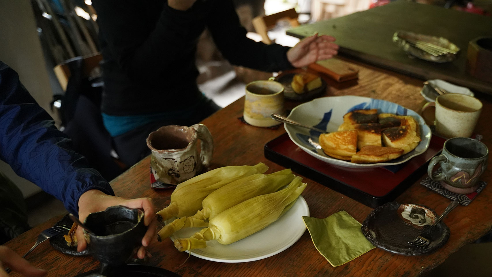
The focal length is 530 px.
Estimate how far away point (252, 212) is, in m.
0.811
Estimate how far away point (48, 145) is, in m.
0.889
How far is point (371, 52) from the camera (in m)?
1.385
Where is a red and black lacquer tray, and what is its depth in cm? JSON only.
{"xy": [352, 178], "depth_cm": 93.8}
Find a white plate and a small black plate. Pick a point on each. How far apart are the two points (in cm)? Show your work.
White plate: pixel (334, 119), depth ≈ 108.7 cm
Small black plate: pixel (401, 229), depth ≈ 84.1 cm
Gap in the image plane ≈ 22.7 cm
Depth gap = 108.7 - 84.1 = 24.6 cm
Total distance = sqrt(gap in the image plane^2 + depth gap^2) = sqrt(22.7^2 + 24.6^2) = 33.5 cm
